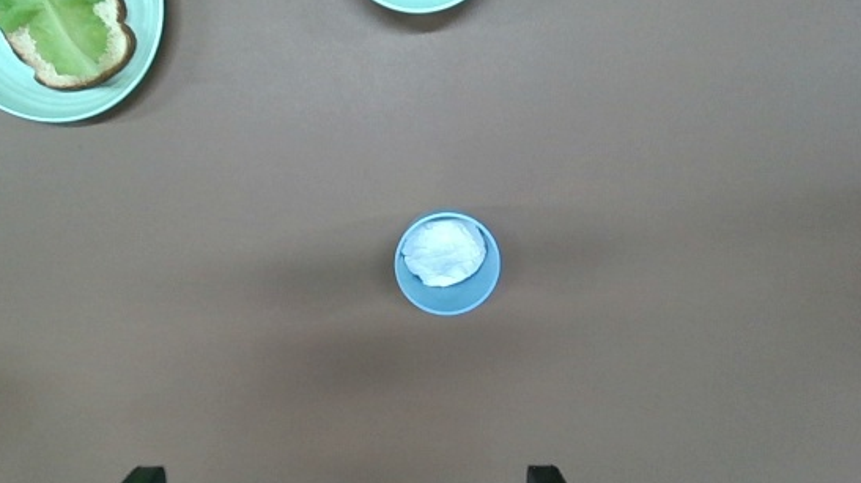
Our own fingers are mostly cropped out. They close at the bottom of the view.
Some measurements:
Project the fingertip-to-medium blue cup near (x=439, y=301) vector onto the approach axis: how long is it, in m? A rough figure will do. roughly 0.38 m
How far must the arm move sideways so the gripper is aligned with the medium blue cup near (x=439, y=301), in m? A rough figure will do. 0.06 m to the right
